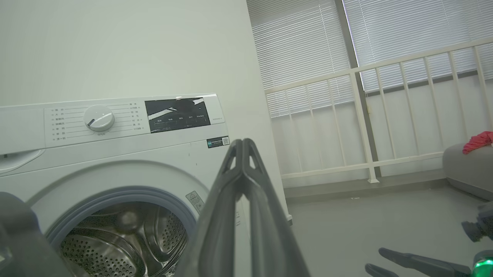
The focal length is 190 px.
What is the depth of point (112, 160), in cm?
40.1
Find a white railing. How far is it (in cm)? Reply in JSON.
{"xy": [370, 164], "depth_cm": 153.4}
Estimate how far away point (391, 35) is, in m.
1.45
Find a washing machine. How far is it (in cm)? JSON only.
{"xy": [110, 161], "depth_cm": 40.0}
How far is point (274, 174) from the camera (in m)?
1.28
